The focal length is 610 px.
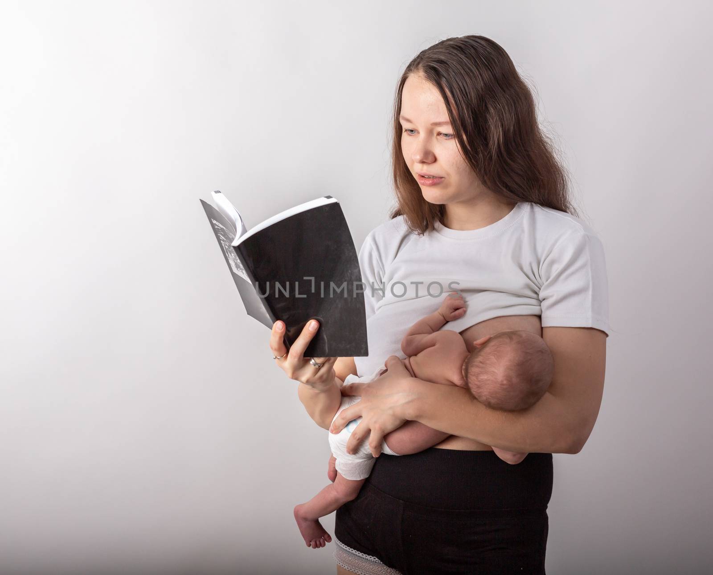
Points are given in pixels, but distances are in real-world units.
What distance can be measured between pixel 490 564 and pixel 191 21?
5.72 feet

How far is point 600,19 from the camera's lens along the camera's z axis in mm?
1948

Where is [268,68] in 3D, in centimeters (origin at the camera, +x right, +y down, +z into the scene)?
(-29, -71, 197)

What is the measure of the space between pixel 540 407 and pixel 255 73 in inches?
55.0

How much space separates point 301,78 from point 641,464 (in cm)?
193

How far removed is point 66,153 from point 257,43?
2.32 ft

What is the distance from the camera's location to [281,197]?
207 centimetres

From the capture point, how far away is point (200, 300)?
2.12 meters

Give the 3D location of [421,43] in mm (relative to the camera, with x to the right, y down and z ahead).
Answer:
(211, -788, 1962)

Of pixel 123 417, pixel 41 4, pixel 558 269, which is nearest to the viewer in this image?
pixel 558 269

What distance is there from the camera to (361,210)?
2119 millimetres

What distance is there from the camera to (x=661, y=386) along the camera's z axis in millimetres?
2283

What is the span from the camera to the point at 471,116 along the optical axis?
4.06 feet

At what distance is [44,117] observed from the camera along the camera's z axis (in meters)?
1.91

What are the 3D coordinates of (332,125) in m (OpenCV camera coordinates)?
(-0.08, -0.54, 2.03)

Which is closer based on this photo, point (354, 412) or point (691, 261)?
point (354, 412)

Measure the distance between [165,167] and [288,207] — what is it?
1.38ft

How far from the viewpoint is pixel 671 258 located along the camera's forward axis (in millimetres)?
2158

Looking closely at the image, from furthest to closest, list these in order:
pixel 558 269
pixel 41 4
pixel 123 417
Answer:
pixel 123 417 → pixel 41 4 → pixel 558 269

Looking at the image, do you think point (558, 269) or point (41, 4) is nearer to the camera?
point (558, 269)

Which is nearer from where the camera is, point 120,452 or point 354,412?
point 354,412

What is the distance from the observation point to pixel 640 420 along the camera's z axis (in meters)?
2.32

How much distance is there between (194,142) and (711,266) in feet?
6.08
